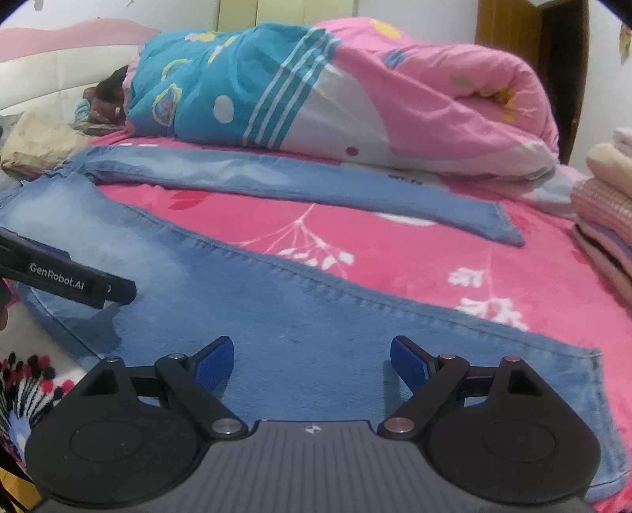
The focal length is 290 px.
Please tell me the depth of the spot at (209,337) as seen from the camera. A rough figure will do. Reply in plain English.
The depth is 17 centimetres.

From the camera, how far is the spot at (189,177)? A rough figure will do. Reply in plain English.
Looks like 40 centimetres.

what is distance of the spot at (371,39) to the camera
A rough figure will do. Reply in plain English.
Approximately 58 centimetres.

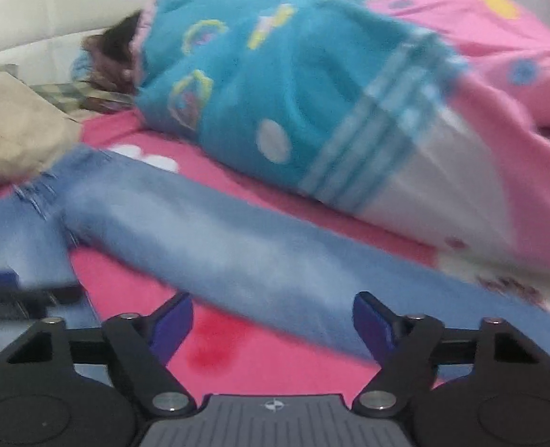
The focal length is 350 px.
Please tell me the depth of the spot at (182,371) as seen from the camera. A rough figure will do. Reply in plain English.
The depth is 27 centimetres.

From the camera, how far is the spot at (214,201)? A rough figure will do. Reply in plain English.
Looks like 48 centimetres.

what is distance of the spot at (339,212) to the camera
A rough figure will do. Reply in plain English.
Approximately 46 centimetres.

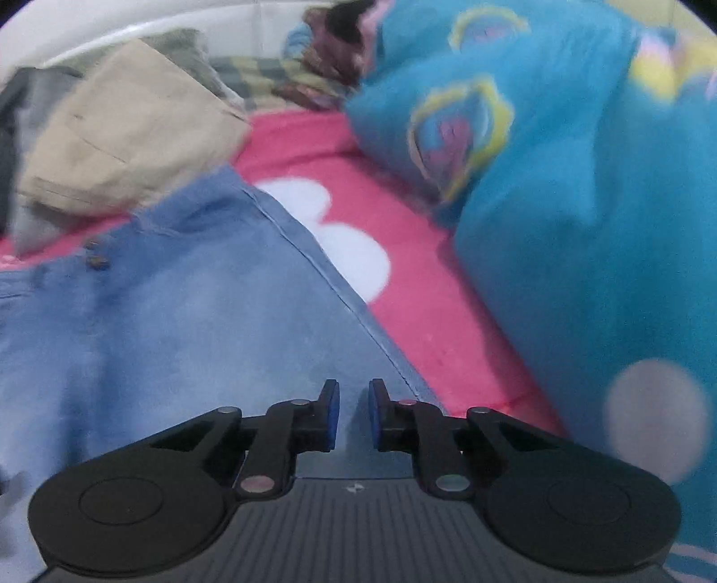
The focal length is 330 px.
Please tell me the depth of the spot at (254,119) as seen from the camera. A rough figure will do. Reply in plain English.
The depth is 44 centimetres.

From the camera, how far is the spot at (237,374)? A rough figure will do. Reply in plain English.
Looks like 18 centimetres.

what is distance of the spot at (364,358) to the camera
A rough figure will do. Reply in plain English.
Approximately 20 centimetres.

